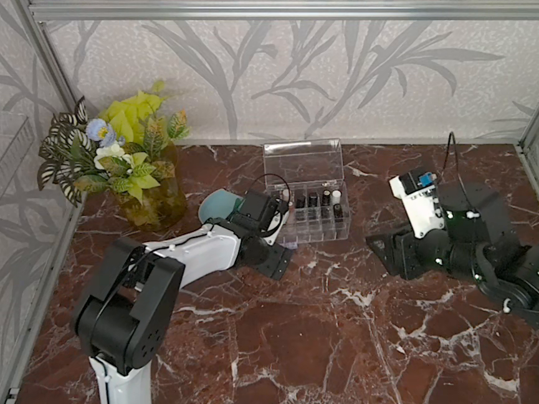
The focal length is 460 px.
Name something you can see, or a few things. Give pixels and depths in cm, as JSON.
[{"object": "clear acrylic lipstick organizer", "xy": [314, 167], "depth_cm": 118.3}, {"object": "artificial flowers in yellow vase", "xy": [126, 150], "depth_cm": 89.8}]
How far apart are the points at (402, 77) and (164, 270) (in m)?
0.818
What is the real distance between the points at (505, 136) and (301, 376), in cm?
86.4
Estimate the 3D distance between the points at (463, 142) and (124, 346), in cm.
104.3
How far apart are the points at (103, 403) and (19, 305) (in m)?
0.499
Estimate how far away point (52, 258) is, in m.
1.069
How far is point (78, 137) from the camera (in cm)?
90.7
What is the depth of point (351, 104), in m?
1.190
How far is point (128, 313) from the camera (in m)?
0.508
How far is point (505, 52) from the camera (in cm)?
107.2
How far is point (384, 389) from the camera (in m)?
0.837
